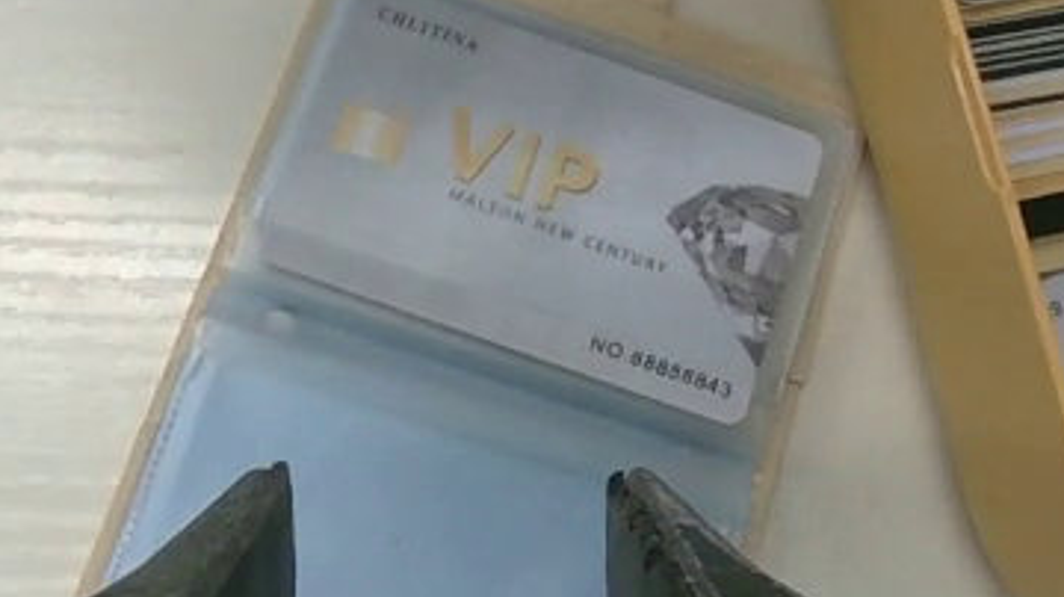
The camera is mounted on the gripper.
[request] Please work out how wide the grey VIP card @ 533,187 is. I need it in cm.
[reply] 5.8 centimeters
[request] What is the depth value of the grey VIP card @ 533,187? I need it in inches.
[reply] 8.6 inches
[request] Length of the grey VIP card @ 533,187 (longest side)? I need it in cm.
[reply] 9.4 centimeters
